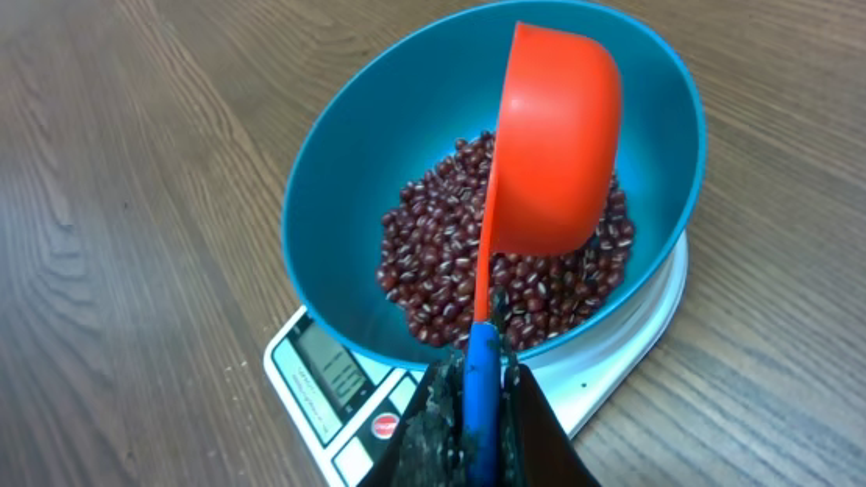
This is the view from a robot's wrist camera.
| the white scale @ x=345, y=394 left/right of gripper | left |
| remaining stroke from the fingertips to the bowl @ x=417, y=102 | 18.7 centimeters |
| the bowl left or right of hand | left |
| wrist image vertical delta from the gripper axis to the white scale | down by 12.0 centimeters |
